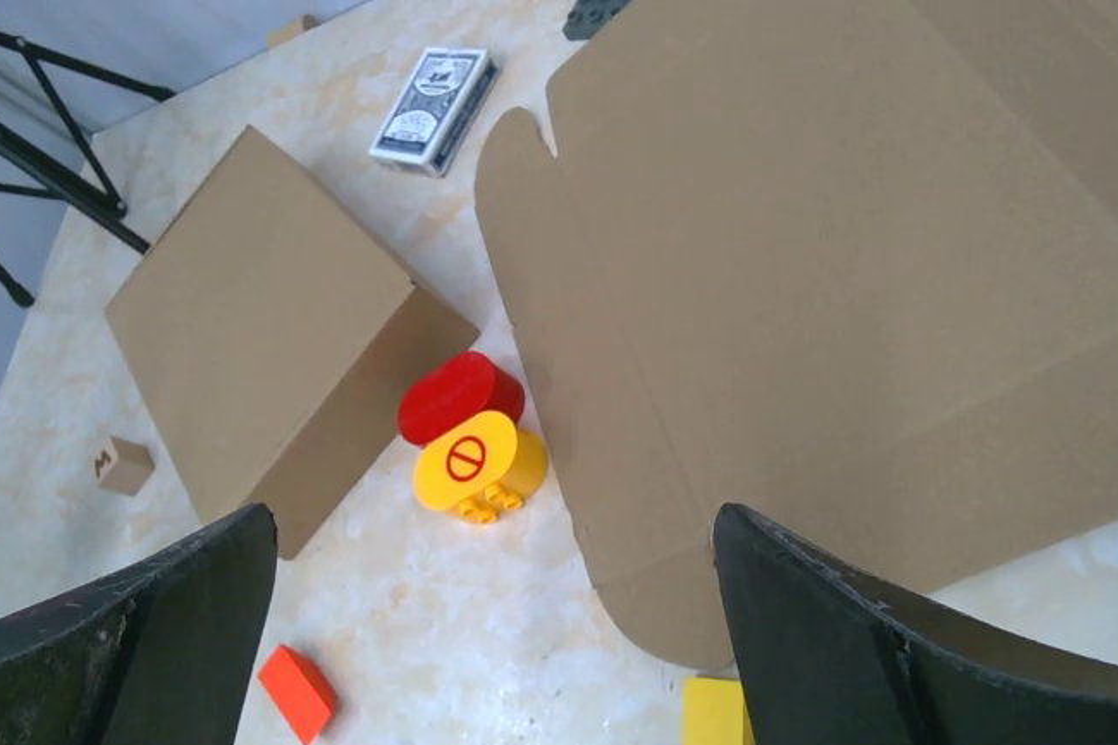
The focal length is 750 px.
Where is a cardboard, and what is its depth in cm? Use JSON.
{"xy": [860, 241], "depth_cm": 33.0}
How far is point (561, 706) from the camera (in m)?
0.33
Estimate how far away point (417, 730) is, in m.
0.37
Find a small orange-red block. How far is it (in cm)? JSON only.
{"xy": [293, 680], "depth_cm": 39.9}
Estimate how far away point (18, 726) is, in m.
0.07
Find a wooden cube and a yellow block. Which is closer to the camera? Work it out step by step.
Wooden cube: pixel (121, 463), depth ≈ 54.3 cm
Yellow block: pixel (480, 465), depth ≈ 36.1 cm
Depths: 36.1 < 54.3
Answer: yellow block
